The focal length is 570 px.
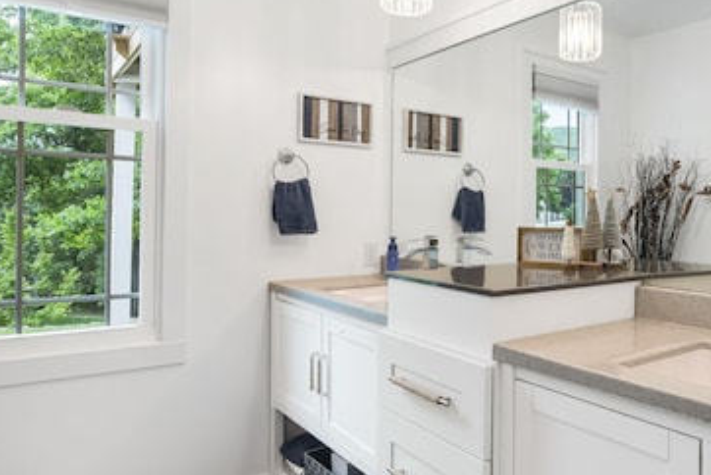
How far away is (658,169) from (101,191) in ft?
6.56

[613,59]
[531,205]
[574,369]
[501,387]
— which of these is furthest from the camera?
[531,205]

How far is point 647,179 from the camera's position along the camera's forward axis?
162cm

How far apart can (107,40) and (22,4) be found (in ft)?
0.99

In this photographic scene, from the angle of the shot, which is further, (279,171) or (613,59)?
(279,171)

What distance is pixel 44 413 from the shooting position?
2196mm

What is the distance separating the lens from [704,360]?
4.16 feet

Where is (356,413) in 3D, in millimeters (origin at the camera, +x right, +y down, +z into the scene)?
(16, 570, 1908)

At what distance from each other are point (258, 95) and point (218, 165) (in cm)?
34

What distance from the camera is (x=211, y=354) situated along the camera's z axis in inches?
96.4

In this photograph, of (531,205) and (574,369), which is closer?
(574,369)

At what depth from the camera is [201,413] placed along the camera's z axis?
244cm

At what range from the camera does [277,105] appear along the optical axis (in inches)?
99.2

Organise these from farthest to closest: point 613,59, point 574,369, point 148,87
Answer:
point 148,87, point 613,59, point 574,369

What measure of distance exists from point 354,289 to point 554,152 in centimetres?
100

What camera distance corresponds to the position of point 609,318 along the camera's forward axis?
1524 millimetres

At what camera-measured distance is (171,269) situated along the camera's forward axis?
2.35 meters

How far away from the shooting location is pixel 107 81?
2.35m

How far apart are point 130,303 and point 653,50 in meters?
2.07

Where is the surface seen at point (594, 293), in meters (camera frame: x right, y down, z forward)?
(0.65, 0.15, 1.48)

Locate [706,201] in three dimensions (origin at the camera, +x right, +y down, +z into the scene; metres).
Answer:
(0.99, -0.10, 1.48)

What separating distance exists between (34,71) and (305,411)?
5.16 feet
